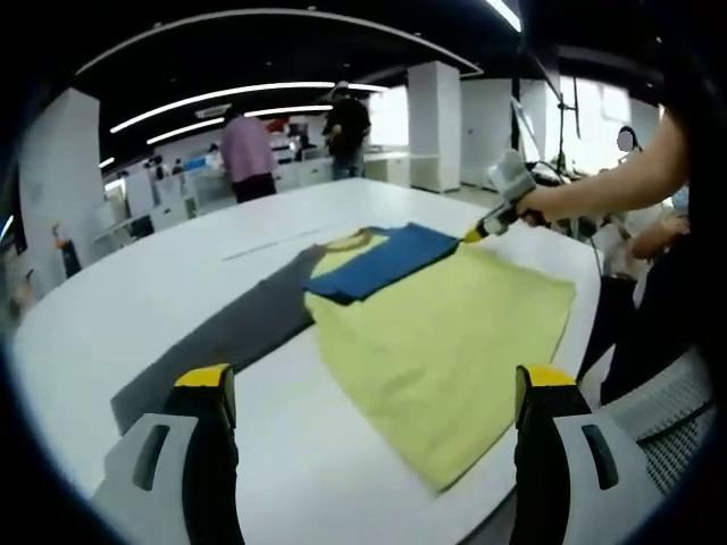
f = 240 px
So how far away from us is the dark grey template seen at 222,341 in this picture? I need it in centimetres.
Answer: ~24.1 centimetres
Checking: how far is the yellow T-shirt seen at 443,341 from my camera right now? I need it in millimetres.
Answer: ~241 millimetres
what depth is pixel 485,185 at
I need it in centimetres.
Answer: ~451.4 centimetres
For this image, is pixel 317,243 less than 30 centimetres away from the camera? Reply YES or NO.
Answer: NO
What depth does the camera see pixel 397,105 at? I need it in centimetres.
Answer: ~460.9 centimetres
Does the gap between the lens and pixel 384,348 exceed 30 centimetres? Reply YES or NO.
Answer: NO
